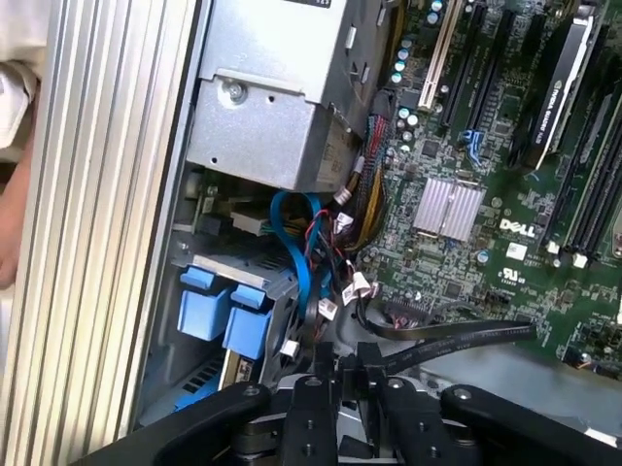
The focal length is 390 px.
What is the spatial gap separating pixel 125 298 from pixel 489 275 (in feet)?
0.866

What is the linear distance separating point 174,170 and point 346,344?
23.1cm

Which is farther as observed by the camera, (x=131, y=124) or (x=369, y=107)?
(x=369, y=107)

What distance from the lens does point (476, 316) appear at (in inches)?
12.38

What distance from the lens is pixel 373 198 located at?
246mm

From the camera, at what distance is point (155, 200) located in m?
0.201

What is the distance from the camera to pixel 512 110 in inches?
11.35

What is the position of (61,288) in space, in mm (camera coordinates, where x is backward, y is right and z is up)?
(-218, -144, -30)

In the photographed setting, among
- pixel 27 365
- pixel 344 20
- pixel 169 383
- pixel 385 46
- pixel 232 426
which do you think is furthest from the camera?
pixel 385 46

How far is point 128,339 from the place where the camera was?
21.7cm

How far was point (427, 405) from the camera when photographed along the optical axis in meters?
0.098

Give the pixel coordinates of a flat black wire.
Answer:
(460,339)

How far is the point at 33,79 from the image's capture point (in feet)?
1.761

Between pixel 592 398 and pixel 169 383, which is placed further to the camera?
pixel 592 398

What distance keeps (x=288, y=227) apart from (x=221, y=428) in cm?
19.1

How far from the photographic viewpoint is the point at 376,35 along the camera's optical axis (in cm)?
25.5

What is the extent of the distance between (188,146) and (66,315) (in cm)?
12.2

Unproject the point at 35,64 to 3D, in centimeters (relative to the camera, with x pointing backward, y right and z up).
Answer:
(-51.9, -37.7, 23.6)
